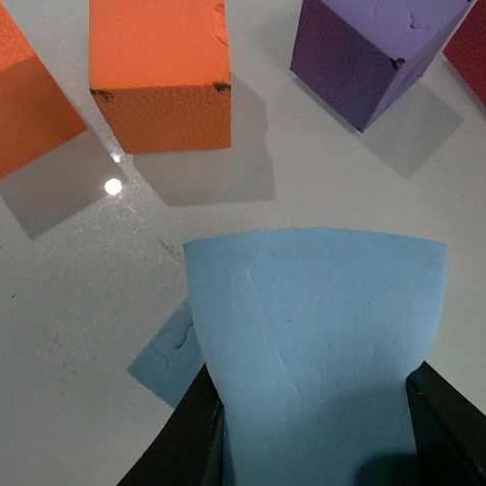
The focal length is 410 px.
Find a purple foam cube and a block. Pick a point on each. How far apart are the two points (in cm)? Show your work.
Purple foam cube: at (360, 51), depth ≈ 18.8 cm
Block: at (161, 90), depth ≈ 16.9 cm
Gap across the image ≈ 9.2 cm
Depth gap = 18.8 − 16.9 = 1.9 cm
Straight-line distance = √(gap across the image² + depth gap²) = √(9.2² + 1.9²) = 9.4 cm
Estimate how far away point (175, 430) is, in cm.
6.9
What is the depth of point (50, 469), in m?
0.187
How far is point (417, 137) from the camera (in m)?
0.242
